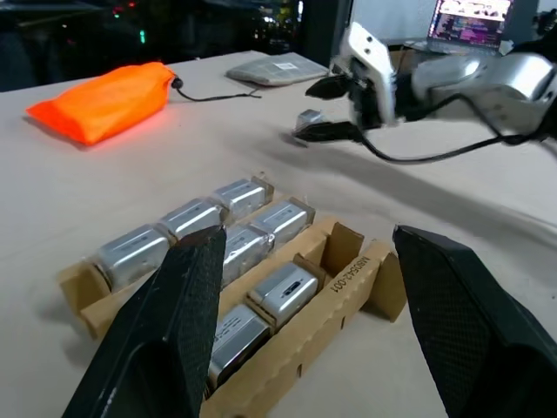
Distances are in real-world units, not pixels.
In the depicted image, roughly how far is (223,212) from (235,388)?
0.129 m

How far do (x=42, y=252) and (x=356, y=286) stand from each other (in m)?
0.239

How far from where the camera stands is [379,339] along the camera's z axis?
0.234 metres

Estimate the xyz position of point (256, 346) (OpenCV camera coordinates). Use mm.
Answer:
(-11, 69, 176)

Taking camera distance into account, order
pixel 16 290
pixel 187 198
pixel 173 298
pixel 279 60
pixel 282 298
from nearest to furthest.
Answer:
1. pixel 173 298
2. pixel 282 298
3. pixel 16 290
4. pixel 187 198
5. pixel 279 60

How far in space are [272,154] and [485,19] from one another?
1.431 m

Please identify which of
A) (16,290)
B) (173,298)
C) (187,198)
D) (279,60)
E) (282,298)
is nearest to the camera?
(173,298)

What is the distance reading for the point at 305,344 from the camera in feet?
0.606

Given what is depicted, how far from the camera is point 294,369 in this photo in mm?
183

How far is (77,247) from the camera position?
27.6 cm

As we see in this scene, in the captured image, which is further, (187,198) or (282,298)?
(187,198)

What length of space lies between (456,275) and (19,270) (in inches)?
11.42

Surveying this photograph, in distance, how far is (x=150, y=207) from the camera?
32.9cm

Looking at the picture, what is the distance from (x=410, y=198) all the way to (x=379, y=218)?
0.061m

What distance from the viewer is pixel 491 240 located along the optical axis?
0.335 metres

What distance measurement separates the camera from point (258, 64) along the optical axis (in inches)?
27.45

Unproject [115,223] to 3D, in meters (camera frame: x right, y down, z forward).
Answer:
(-0.143, 0.010, 0.305)

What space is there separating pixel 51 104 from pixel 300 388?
1.422ft

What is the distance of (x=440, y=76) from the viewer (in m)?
0.322

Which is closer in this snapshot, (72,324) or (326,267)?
(72,324)

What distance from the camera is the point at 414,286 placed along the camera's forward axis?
91mm

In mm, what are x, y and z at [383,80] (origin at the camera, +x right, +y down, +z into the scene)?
(103, -128, 333)

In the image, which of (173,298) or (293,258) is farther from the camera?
(293,258)
